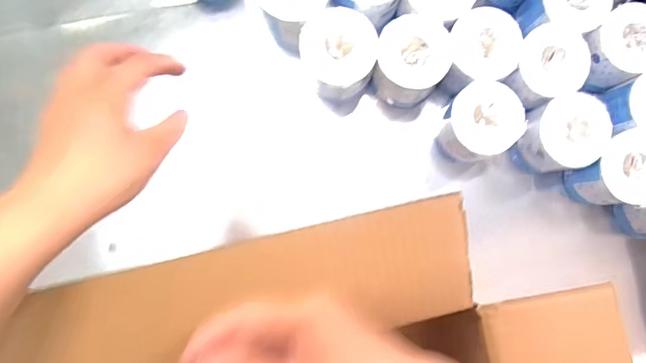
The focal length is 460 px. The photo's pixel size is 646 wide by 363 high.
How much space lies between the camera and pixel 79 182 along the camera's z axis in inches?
11.20

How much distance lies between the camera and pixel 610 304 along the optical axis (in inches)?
12.79

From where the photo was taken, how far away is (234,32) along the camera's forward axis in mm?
726

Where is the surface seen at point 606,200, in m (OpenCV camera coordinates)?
(0.396, 0.027, 0.597)

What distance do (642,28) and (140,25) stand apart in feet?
2.361

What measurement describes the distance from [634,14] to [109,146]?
67.1 cm

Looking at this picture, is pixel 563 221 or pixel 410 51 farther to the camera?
pixel 563 221

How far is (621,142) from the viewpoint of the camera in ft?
1.900

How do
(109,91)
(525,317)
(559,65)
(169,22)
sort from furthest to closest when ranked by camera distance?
1. (169,22)
2. (559,65)
3. (525,317)
4. (109,91)

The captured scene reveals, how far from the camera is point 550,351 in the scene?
32.9cm

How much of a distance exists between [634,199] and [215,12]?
66.0 centimetres

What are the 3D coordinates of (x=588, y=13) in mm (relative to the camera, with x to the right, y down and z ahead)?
(366, -232, 594)

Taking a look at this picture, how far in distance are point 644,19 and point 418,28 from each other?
0.317 m

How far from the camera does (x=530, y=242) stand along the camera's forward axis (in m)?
0.732

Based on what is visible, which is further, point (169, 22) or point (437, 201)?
point (169, 22)

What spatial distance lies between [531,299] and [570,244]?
48.8cm

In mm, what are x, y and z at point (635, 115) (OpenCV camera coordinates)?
(432, -92, 586)

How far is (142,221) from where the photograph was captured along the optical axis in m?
0.719

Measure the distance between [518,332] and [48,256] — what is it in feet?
1.051

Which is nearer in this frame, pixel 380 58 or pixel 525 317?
pixel 525 317

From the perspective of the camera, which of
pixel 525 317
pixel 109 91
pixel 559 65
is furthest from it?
pixel 559 65

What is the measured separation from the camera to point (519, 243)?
734mm

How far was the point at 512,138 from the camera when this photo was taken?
585 millimetres
